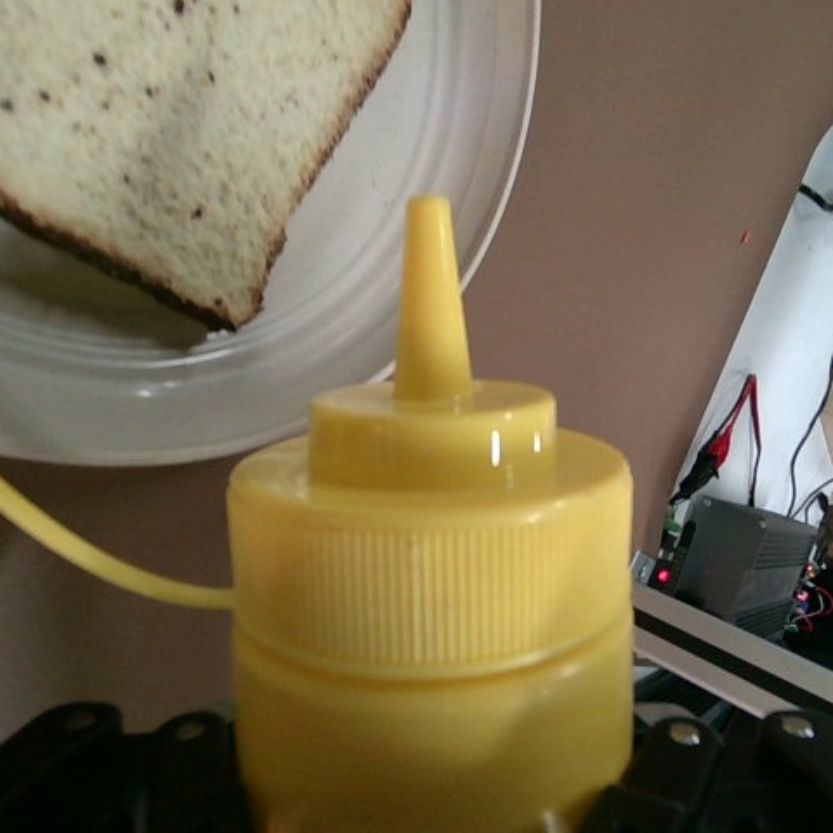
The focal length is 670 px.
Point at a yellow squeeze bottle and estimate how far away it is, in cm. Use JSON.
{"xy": [431, 597], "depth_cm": 7.5}
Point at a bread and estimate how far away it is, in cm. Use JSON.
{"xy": [153, 137], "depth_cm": 13.0}
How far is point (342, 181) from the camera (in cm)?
17.8
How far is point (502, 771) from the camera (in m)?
0.079
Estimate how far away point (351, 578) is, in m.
0.075
